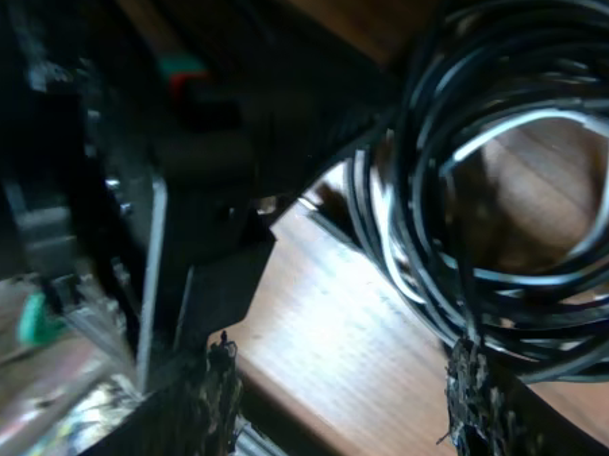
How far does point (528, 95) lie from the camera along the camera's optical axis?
0.115m

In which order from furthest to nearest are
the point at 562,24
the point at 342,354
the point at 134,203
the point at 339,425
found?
the point at 339,425 → the point at 342,354 → the point at 562,24 → the point at 134,203

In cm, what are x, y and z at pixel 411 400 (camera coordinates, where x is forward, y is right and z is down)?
(21.9, 5.4, 8.7)

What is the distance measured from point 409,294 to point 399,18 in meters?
0.098

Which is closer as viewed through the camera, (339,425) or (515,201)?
(515,201)

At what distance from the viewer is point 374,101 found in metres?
0.118

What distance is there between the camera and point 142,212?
61 millimetres

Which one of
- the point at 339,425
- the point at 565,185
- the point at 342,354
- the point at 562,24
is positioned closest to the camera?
the point at 562,24

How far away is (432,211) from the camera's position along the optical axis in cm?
14.8

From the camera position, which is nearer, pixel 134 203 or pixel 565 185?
pixel 134 203

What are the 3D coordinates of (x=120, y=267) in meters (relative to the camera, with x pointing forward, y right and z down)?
(0.080, -0.032, 0.007)

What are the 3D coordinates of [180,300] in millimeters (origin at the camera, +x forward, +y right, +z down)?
(68, -19, 11)

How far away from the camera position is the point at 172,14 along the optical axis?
0.260ft

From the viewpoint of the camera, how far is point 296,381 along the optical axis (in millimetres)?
259

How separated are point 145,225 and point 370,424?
0.221 m

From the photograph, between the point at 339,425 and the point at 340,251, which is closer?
the point at 340,251

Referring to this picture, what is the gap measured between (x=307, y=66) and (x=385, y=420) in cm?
20.3

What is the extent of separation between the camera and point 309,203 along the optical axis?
19.5cm

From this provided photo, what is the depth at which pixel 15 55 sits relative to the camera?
68mm

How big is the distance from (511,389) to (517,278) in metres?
0.086

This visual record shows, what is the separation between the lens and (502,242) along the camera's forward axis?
15.7cm

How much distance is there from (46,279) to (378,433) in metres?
0.214

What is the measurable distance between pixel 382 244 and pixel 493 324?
0.161 feet
